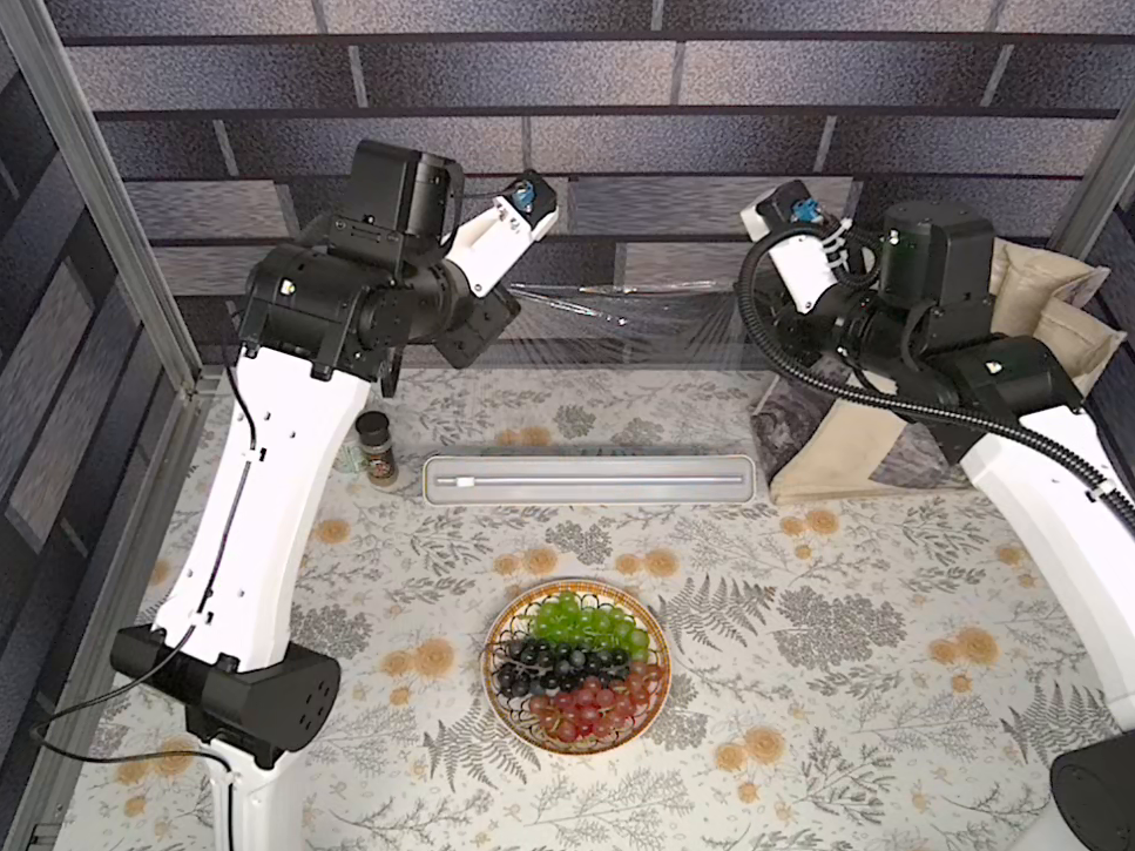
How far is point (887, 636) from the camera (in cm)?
97.5
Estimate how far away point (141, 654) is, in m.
0.480
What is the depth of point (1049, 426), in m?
0.511
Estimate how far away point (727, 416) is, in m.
1.179
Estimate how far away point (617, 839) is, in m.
0.831
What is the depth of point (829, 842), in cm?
83.1
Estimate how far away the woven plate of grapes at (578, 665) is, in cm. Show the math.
Real size ≈ 19.7 cm
Endpoints: (513, 601), (642, 729)
Size in the image = √((642 - 513)² + (729 - 601)²) = 182 px
Focal length ≈ 850 px
Distance from the camera = focal length · real size / size in the image = 850 · 19.7 / 182 = 92.0 cm
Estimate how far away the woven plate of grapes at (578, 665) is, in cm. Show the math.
Real size ≈ 19.7 cm
Endpoints: (513, 729), (642, 601)
Size in the image = √((642 - 513)² + (729 - 601)²) = 182 px
Distance from the camera = focal length · real size / size in the image = 850 · 19.7 / 182 = 92.0 cm
